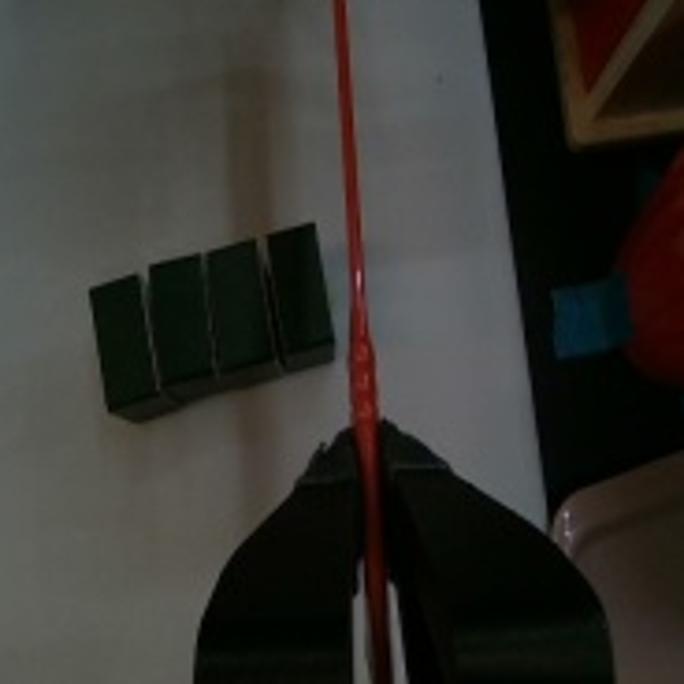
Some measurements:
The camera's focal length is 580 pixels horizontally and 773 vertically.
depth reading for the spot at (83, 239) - 11 inches
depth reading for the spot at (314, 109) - 11 inches
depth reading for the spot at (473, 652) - 3 inches
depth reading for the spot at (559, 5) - 11 inches
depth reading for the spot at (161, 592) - 10 inches
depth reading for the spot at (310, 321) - 9 inches
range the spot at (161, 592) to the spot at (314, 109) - 7 inches
